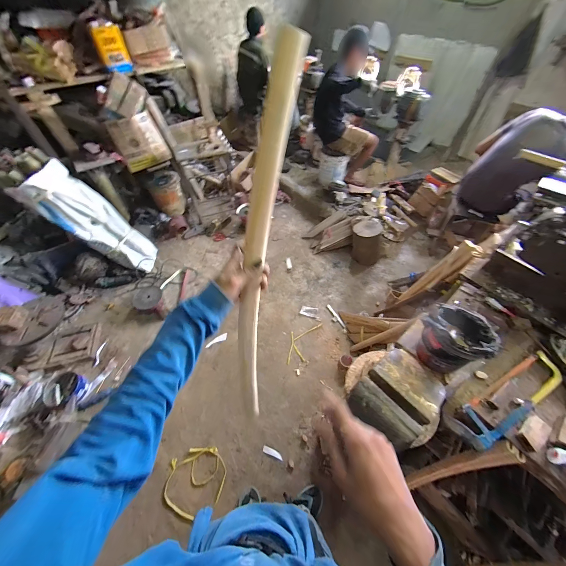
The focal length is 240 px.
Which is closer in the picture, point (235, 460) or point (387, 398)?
point (387, 398)

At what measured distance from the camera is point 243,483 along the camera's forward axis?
47.63 inches

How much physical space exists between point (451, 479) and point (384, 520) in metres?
1.124

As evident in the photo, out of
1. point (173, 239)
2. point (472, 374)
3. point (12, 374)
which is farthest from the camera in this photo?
point (173, 239)

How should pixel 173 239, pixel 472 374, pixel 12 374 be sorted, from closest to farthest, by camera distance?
pixel 472 374
pixel 12 374
pixel 173 239

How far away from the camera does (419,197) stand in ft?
7.706

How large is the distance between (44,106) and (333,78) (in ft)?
7.087

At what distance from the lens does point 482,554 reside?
1056 mm

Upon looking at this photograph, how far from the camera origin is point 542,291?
2.905ft

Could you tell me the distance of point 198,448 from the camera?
1290 millimetres

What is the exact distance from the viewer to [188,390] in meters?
1.449

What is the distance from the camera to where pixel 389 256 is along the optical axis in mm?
2097

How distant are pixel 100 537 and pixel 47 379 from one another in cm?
179.5

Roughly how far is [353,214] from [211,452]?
206.7 cm

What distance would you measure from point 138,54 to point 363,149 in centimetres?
212.5

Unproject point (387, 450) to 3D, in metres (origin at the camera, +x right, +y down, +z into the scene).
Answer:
(0.122, 0.196, 0.283)

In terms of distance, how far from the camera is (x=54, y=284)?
1831mm

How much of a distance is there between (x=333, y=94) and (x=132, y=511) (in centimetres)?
292.1

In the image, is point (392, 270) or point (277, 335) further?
point (392, 270)

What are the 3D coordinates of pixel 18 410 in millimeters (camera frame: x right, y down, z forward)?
(-1542, 743, 1408)

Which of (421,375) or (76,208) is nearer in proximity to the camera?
(421,375)

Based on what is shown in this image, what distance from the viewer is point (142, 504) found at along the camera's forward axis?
3.846 ft

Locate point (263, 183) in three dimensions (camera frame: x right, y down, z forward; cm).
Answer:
(-2.8, -14.6, 35.4)
